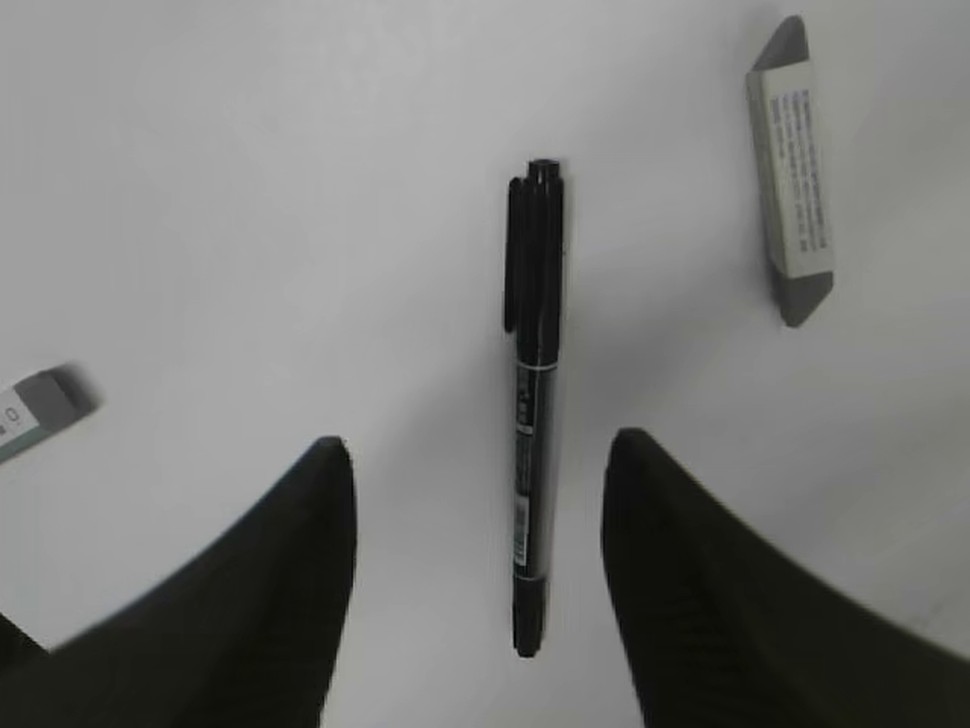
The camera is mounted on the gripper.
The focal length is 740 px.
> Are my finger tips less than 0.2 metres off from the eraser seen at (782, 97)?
yes
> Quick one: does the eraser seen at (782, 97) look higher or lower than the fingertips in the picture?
In the picture, the eraser seen at (782, 97) appears higher than the fingertips.
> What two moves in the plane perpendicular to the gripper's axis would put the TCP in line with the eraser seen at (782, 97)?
The gripper should go 60 millimetres to the right and 55 millimetres up.
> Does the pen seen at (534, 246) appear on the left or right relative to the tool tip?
Going by the photo, right.
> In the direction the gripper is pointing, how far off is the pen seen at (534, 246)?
62 millimetres in the pointing direction.
